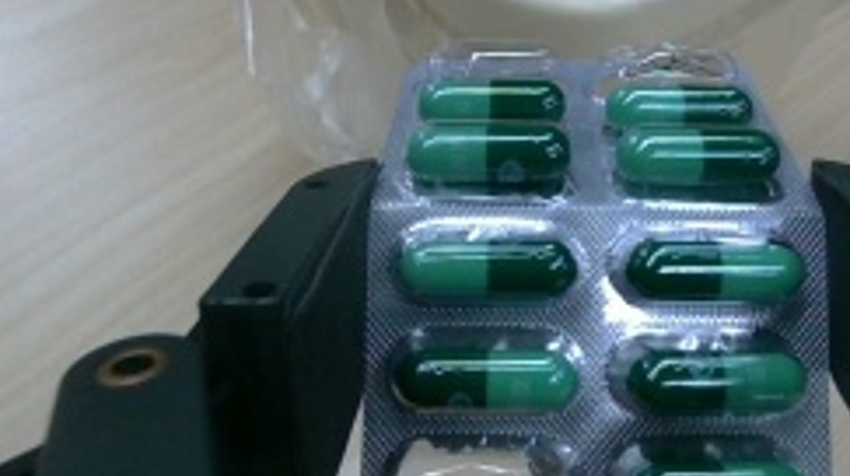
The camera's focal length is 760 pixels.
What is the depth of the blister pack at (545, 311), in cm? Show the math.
Actual span ≈ 5.2 cm
Endpoints: (369, 311), (823, 311)
Span in pixels = 823 − 369 = 454 px
Distance = focal length × actual span ÷ span in pixels = 760 × 5.2 ÷ 454 = 8.7 cm
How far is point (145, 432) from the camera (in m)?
0.058
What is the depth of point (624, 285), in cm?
8.5
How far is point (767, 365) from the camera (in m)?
0.081
